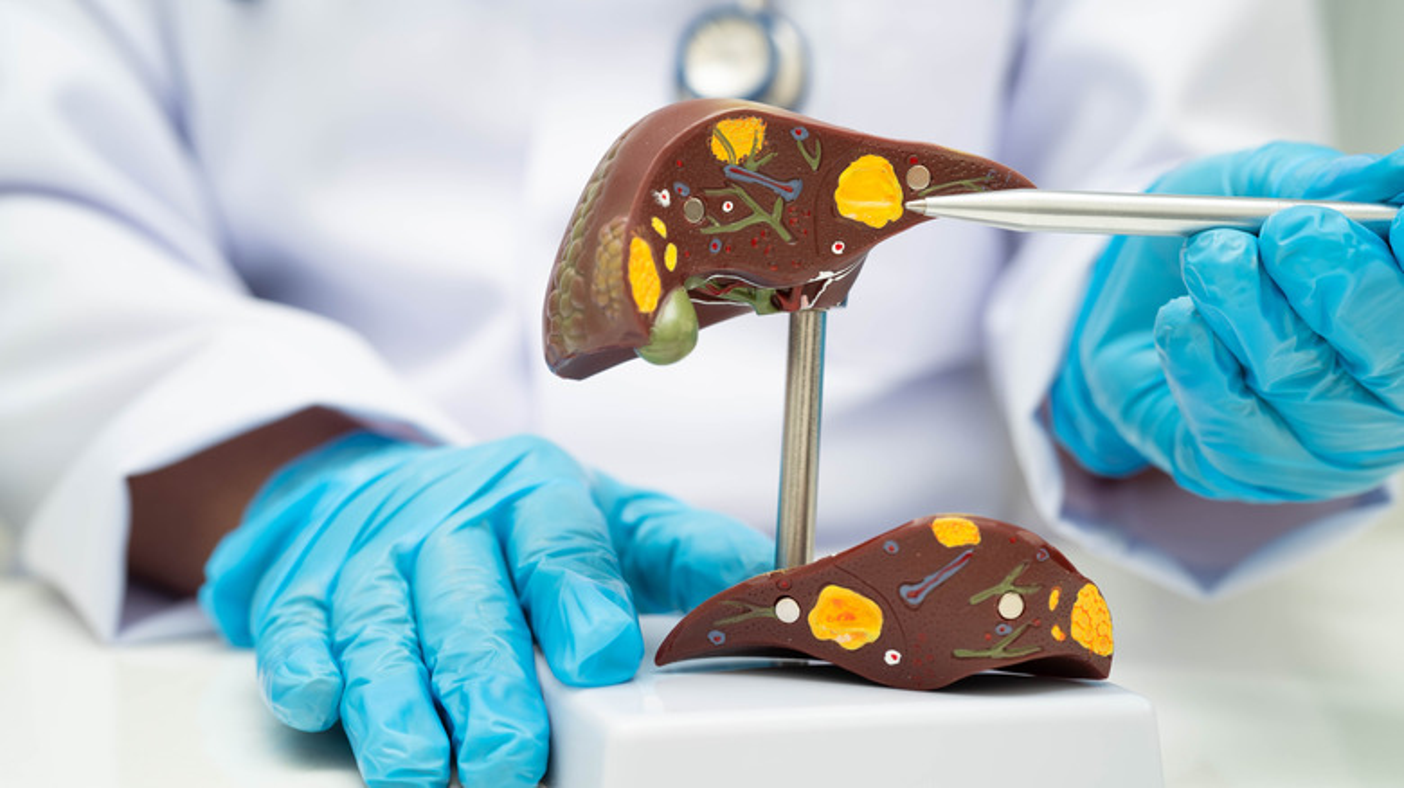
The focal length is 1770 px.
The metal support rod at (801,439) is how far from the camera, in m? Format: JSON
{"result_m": 0.434}
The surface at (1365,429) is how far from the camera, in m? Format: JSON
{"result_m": 0.468}
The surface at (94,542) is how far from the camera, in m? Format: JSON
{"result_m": 0.574}
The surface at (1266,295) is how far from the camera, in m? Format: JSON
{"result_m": 0.432}
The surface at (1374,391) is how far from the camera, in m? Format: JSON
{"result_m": 0.453}
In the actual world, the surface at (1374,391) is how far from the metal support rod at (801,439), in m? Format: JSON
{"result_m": 0.150}
